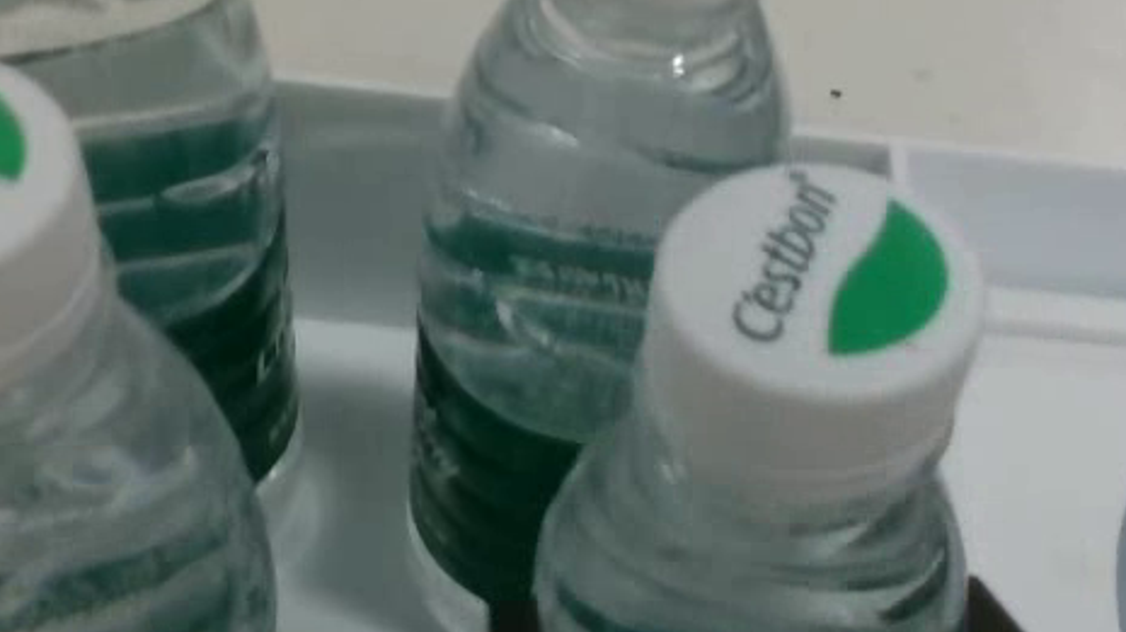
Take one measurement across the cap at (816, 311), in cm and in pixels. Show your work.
Real span ≈ 3.6 cm
Opposite edges: (785, 501), (840, 169)
Span in pixels = √((840 − 785)² + (501 − 169)²) = 337 px
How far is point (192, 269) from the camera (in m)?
0.248
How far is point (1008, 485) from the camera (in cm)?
27.0
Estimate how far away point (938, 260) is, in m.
0.146
